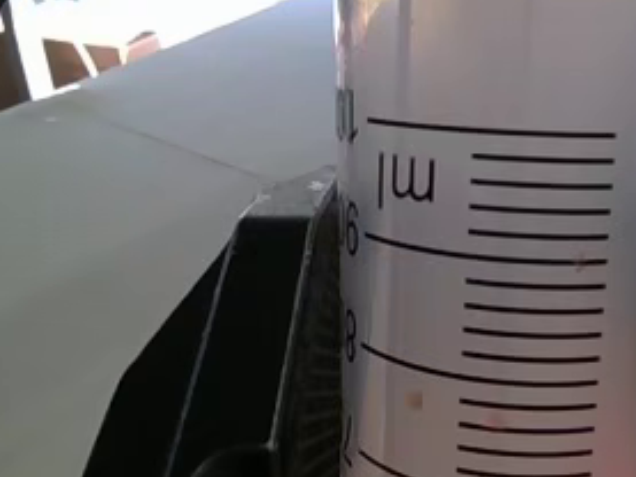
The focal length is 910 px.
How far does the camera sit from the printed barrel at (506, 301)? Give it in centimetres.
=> 8 cm
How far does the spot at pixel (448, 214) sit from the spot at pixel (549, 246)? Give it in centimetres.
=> 1 cm
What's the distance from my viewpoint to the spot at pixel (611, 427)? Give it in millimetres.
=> 81 mm
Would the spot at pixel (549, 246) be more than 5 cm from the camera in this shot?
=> yes
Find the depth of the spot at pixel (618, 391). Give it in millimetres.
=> 80 mm
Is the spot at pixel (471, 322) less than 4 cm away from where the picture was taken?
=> no
